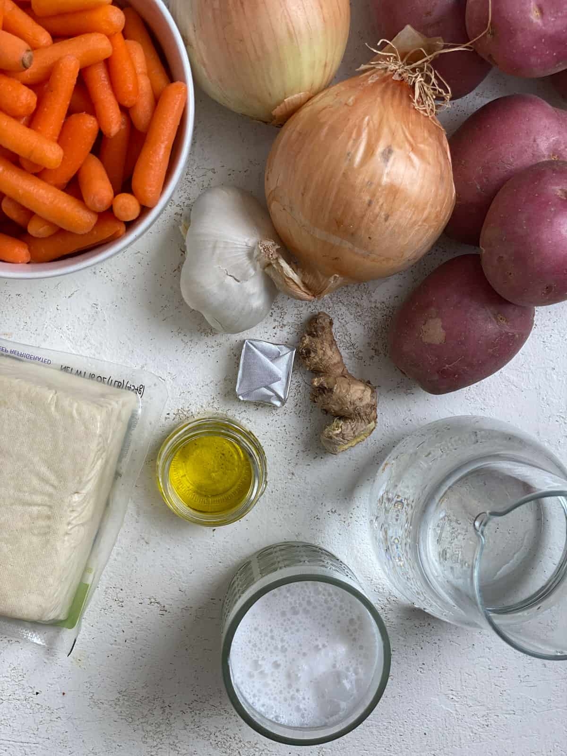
In real life, the baby carrot at (158, 145) is about 5.6 cm long.
The estimate for the length of the brown onion at (358, 184) is 12.2 cm.
The object referred to as the ginger root at (337, 388) is roughly 6.5 cm long.
To grasp the brown onion at (358, 184), the gripper must open about 8.1 cm.
The real width of the glass measuring cup at (283, 583) is roughly 7.4 cm.
